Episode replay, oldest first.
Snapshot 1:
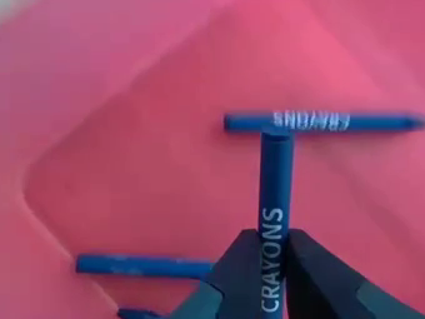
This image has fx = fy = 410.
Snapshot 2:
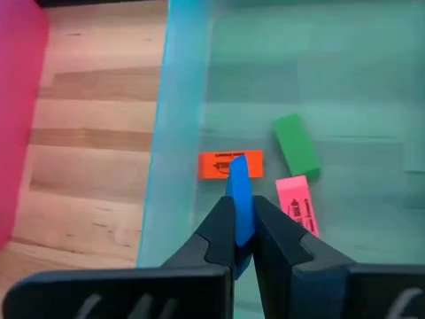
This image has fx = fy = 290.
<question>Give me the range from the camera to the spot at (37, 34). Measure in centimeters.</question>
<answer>It's 27.6 centimeters away.</answer>
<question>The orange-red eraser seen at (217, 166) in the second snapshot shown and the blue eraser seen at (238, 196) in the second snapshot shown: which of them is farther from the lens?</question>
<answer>That would be the orange-red eraser.</answer>
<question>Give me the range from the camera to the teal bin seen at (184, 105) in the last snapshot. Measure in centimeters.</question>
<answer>The camera is 21.0 centimeters from the teal bin seen at (184, 105) in the last snapshot.</answer>
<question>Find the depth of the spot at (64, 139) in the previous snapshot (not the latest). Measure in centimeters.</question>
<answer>It's 16.8 centimeters away.</answer>
